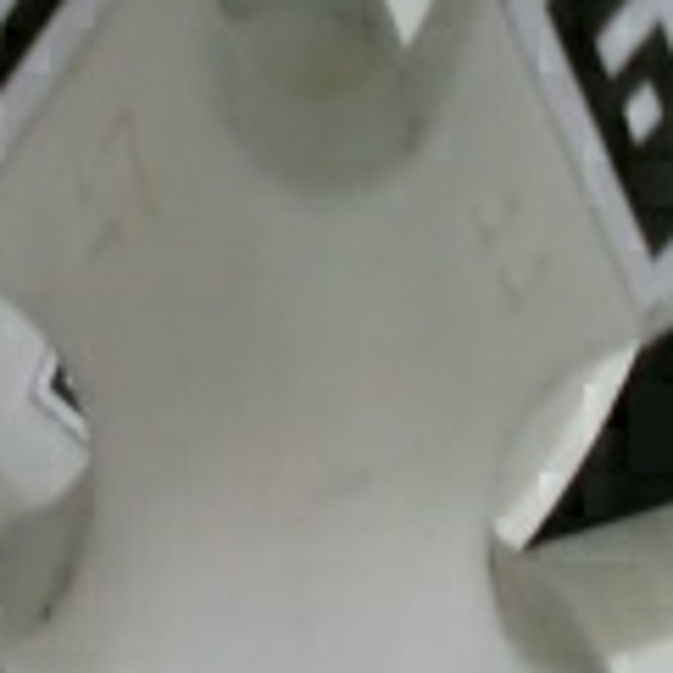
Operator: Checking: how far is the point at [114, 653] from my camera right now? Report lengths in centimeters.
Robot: about 9.3 centimeters
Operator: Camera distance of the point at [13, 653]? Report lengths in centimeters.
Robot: about 8.5 centimeters
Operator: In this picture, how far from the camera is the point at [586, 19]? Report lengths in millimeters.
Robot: about 78 millimeters
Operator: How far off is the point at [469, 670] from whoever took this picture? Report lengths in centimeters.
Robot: about 9.9 centimeters
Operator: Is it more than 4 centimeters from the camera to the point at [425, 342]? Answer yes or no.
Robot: yes
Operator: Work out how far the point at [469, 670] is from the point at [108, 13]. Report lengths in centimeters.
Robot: about 5.6 centimeters
